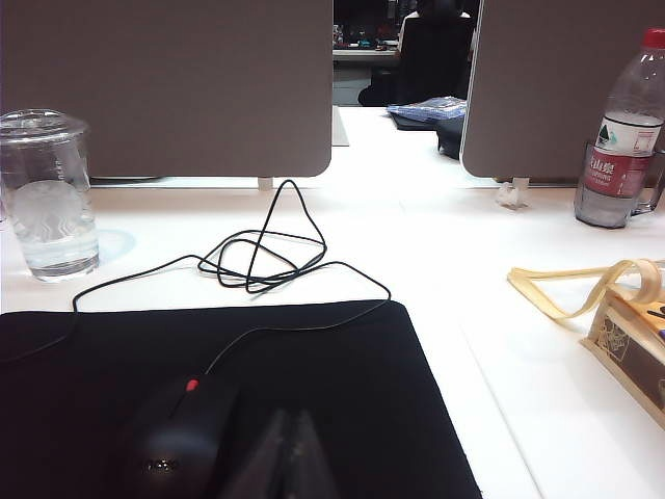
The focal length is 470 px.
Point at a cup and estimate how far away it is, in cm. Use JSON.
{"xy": [45, 182], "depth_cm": 42.4}
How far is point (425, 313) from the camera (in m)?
0.43
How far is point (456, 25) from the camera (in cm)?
282.6
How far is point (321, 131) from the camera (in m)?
0.68
